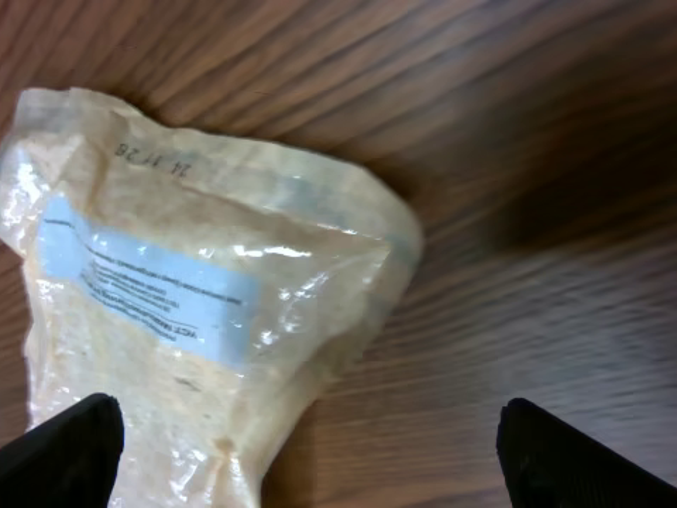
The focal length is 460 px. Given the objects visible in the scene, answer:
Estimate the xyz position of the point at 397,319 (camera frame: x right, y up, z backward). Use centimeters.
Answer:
(1.8, -2.1, -14.5)

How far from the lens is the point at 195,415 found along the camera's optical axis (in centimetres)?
15.3

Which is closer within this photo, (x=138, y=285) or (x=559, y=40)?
(x=559, y=40)

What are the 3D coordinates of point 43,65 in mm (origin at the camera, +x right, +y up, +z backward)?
(-106, 67, -156)

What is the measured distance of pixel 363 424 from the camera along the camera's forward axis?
167 millimetres

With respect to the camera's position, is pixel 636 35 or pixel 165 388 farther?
pixel 165 388

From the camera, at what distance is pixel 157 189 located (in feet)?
0.43

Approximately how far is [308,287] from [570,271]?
0.223 feet

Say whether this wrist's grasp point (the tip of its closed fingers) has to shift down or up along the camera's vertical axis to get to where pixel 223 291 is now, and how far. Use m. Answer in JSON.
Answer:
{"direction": "up", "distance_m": 0.024}

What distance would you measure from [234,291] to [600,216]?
94 mm

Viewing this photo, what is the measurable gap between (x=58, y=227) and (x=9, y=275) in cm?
9.8

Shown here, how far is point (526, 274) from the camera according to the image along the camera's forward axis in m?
0.12

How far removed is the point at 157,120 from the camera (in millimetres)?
148

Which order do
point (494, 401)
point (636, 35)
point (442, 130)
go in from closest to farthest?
point (636, 35), point (442, 130), point (494, 401)

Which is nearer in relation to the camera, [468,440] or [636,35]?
[636,35]

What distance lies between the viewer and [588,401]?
0.13 m

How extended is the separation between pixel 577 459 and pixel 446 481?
0.11 m

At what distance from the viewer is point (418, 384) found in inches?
5.97

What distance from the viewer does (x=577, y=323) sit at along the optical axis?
4.95 inches

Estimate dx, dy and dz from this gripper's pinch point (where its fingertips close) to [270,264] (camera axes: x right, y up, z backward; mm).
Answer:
(-13, 32, -26)

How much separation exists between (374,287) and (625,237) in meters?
0.06

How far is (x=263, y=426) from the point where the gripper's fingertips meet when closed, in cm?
6.0

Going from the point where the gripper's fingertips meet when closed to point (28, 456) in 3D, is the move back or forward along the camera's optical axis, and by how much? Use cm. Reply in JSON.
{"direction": "back", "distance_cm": 3.1}

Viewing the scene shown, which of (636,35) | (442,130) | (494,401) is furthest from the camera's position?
(494,401)

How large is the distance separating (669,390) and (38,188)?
19.4 centimetres

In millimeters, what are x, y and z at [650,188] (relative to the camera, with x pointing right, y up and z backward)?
(71, 15, -108)

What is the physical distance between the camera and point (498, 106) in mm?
112
